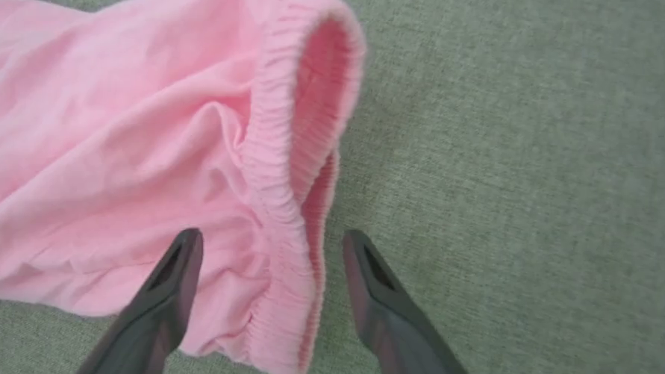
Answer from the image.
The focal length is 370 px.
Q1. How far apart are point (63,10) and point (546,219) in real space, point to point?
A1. About 9.0 inches.

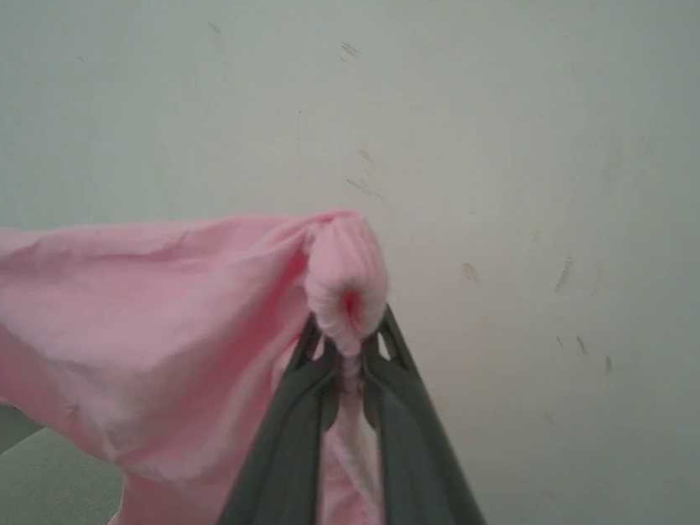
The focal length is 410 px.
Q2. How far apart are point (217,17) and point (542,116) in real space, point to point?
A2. About 9.6 inches.

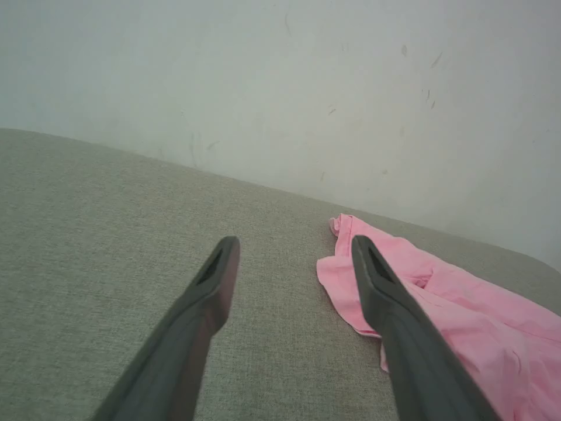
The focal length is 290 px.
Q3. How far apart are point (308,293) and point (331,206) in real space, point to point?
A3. About 8.2 inches.

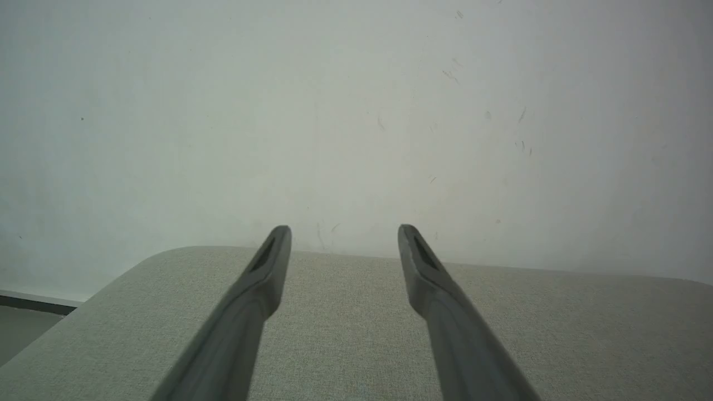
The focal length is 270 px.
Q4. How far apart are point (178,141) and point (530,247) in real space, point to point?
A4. About 31.2 inches.

